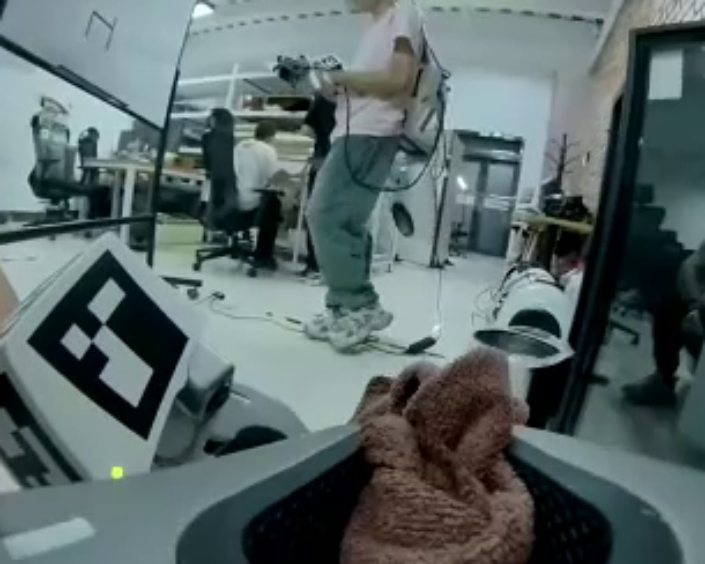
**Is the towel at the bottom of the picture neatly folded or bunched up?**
The towel is bunched up.

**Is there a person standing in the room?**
Yes, a person is standing near the middle of the room.

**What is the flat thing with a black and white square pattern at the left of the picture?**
It is a white panel with a printed black and white marker on it.

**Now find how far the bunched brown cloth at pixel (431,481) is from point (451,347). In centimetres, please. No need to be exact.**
157

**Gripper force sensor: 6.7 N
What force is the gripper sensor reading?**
6.7 N

